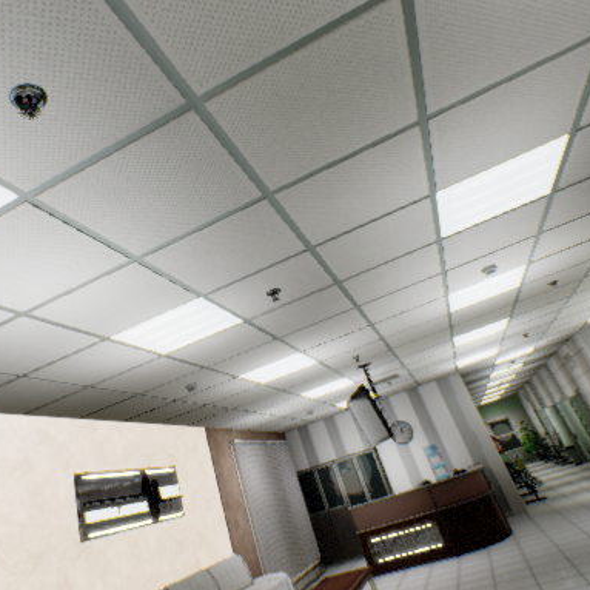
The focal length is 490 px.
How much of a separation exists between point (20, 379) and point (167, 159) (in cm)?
330

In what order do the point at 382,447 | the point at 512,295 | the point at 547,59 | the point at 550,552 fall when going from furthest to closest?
the point at 382,447, the point at 550,552, the point at 512,295, the point at 547,59

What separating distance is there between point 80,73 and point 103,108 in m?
0.21

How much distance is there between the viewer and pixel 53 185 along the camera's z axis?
2309 millimetres

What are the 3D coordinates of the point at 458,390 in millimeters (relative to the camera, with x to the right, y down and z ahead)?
(4074, 2338, 13886)

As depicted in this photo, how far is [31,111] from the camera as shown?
1.75m

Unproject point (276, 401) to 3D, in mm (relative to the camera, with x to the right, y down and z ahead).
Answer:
(-432, 1972, 9831)

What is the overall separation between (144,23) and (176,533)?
7835 millimetres

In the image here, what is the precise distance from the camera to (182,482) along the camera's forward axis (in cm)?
856

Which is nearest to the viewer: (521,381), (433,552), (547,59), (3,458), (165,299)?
(547,59)

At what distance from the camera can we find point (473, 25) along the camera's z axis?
2.32 m

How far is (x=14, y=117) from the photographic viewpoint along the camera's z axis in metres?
1.84

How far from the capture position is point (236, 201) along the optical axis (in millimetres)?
2994

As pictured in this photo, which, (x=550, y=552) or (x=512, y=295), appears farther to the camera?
(x=550, y=552)

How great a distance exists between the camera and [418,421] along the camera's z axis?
14.0 m

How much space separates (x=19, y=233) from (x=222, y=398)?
5.91 m

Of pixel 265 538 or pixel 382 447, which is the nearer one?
pixel 265 538

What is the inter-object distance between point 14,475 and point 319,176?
15.6 feet

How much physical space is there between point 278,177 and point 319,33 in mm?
999

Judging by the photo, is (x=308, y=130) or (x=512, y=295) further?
(x=512, y=295)

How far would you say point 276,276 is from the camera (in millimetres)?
4288

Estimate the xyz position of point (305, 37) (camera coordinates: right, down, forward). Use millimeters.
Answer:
(42, -1117, 2035)

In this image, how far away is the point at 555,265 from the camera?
22.7 feet
